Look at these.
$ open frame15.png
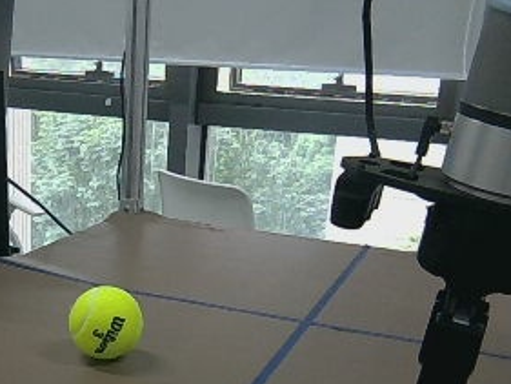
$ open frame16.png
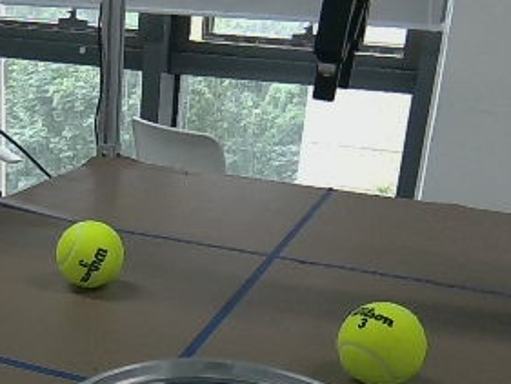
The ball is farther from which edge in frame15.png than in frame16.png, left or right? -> right
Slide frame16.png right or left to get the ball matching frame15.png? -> left
